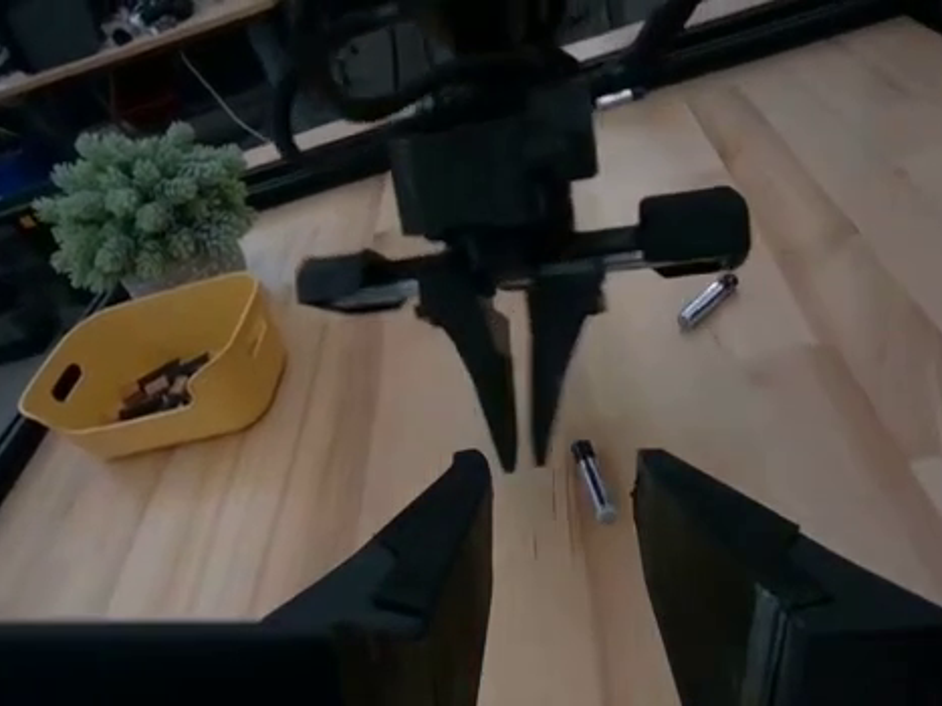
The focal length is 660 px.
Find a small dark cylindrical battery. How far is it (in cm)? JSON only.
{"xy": [583, 454], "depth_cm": 31.4}
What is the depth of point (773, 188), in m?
0.429
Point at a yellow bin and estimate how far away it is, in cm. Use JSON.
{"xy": [190, 321], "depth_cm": 45.8}
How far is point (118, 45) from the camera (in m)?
2.295
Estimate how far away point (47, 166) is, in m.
2.714
